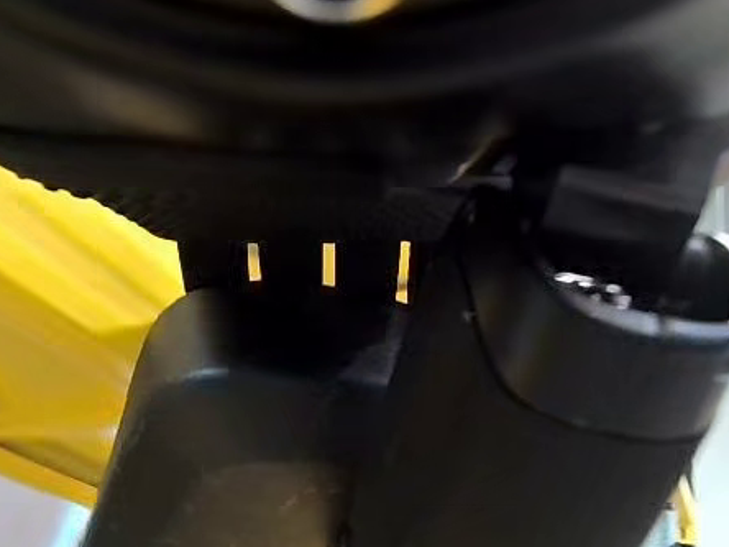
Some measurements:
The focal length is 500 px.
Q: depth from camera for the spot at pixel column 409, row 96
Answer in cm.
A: It's 5.6 centimeters away.
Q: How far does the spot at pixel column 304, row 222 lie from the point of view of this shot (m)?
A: Looks like 0.072 meters.
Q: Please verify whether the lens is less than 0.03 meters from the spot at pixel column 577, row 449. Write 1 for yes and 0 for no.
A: 0
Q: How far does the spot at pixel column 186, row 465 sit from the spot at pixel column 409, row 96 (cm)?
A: ~6.9 centimeters
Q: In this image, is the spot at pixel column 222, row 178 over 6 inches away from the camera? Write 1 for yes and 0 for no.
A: 0
